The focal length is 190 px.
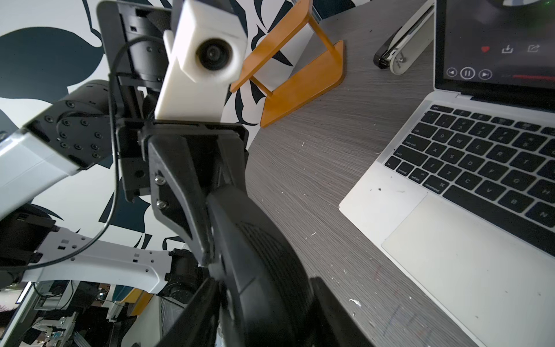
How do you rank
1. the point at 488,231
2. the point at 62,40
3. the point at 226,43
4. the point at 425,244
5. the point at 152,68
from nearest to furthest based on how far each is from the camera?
the point at 226,43
the point at 152,68
the point at 488,231
the point at 425,244
the point at 62,40

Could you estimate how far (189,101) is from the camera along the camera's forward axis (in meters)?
0.137

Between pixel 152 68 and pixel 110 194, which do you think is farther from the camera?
pixel 110 194

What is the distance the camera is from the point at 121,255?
0.357m

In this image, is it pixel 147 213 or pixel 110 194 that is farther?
pixel 147 213

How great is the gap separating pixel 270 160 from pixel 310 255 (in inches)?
10.84

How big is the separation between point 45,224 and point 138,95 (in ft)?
0.923

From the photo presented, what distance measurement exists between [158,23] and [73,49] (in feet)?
1.665

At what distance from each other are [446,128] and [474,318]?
200 millimetres

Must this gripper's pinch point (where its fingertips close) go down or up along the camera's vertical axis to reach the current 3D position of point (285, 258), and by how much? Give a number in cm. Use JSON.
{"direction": "up", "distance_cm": 2.2}

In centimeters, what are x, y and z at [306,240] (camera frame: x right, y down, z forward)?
(7.2, 11.1, 35.5)

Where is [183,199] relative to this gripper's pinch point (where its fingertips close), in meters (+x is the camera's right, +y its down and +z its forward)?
(-0.048, -0.038, 0.015)

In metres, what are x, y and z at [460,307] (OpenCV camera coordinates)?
(0.189, 0.120, 0.189)

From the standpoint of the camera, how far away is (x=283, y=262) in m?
0.069

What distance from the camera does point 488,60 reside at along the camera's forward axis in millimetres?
209

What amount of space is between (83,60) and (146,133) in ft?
1.807

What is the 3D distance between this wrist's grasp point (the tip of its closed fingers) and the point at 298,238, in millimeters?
286

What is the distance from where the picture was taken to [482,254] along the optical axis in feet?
0.629

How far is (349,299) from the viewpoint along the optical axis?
0.874 ft

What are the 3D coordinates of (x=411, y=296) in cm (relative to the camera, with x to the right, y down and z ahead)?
(16.6, 13.0, 22.2)

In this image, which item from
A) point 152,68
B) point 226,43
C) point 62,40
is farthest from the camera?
point 62,40

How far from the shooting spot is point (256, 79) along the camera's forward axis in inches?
24.03

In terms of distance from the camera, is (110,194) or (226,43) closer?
(226,43)

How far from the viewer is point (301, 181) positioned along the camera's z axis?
16.58 inches

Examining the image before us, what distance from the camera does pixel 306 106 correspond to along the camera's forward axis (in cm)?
51.5

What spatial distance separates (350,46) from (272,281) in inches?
22.23

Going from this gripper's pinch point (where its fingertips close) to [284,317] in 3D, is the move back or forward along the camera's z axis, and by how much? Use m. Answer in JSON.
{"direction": "back", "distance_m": 0.035}
